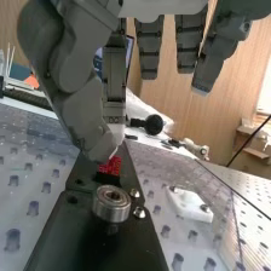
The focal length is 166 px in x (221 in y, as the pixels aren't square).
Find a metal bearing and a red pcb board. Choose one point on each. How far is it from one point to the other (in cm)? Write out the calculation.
Metal bearing: pixel (112, 202), depth ≈ 9.7 cm
Red pcb board: pixel (112, 165), depth ≈ 15.5 cm
Offset across the image ≈ 1.2 cm
Depth offset = 15.5 - 9.7 = 5.8 cm
Straight-line distance = sqrt(offset across the image^2 + depth offset^2) = sqrt(1.2^2 + 5.8^2) = 5.9 cm
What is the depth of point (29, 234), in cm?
9.4
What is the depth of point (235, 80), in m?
2.945
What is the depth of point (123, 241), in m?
0.097
